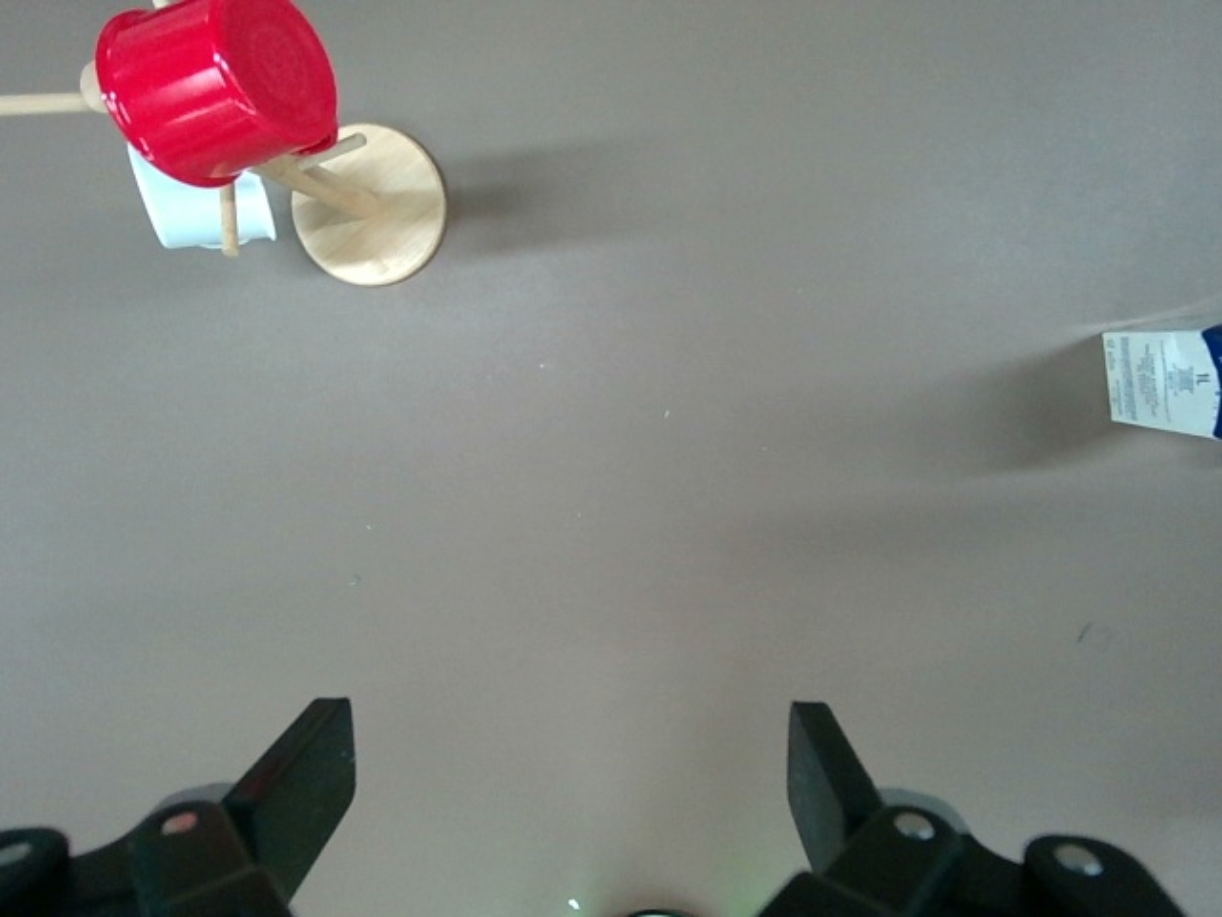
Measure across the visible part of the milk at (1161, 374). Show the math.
Actual span ≈ 7.1 cm
Edge pixels: (1161, 331), (1161, 430)
Apparent span = 430 − 331 = 99 px
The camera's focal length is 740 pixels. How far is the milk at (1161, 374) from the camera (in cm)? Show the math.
Depth = focal length × actual span ÷ apparent span = 740 × 7.1 ÷ 99 = 53.1 cm
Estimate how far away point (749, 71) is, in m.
0.562
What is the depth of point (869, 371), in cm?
59.3
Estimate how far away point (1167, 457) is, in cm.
58.7
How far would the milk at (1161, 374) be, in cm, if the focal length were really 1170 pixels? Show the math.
Depth = focal length × actual span ÷ apparent span = 1170 × 7.1 ÷ 99 = 83.9 cm
